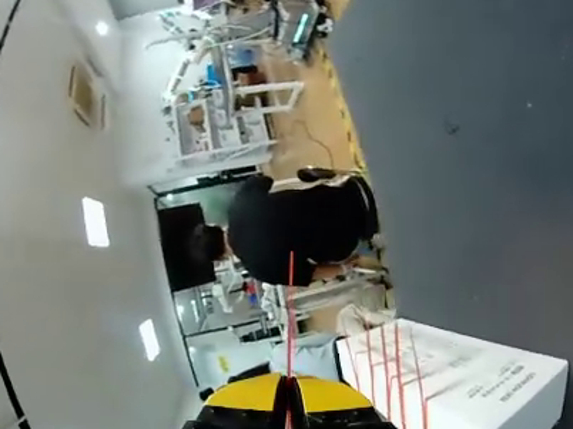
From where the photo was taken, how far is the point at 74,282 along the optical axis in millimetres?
2404

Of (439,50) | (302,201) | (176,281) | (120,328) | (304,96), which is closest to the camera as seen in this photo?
(439,50)

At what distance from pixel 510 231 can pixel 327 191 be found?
1.262 meters

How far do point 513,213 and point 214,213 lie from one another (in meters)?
5.889

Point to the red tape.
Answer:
[290, 324]

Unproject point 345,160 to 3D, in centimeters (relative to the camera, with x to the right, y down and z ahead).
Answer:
(46.2, -43.1, 231.4)

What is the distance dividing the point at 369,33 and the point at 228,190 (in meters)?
5.741

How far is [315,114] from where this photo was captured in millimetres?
2723

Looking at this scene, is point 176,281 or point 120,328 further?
point 120,328

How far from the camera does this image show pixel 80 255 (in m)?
2.661

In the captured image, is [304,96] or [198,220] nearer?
[198,220]

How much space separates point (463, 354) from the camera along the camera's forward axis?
228 mm

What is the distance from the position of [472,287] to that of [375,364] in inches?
5.09

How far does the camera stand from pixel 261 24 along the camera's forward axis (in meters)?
2.224

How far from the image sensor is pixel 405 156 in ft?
1.132

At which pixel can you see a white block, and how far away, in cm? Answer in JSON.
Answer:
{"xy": [453, 389], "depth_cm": 17.6}

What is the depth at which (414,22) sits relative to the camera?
10.16 inches

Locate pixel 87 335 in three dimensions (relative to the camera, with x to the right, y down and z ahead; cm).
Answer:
(-202.3, 116.1, 236.4)

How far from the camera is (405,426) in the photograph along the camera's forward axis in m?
0.209
